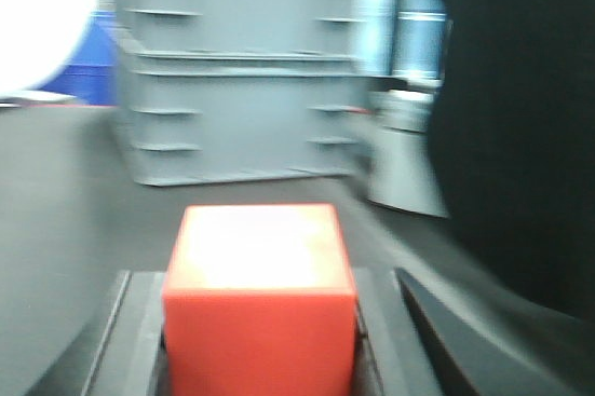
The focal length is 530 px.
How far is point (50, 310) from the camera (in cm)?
57.3
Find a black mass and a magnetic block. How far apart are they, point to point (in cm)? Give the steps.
Black mass: pixel (519, 113), depth ≈ 57.9 cm
Magnetic block: pixel (260, 333), depth ≈ 8.7 cm
Gap across the image ≈ 29.4 cm
Depth gap = 57.9 − 8.7 = 49.2 cm
Distance = √(gap across the image² + depth gap²) = √(29.4² + 49.2²) = 57.3 cm
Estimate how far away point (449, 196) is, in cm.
76.1
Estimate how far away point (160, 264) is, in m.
0.675
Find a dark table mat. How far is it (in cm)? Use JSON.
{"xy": [8, 232], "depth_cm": 73.2}
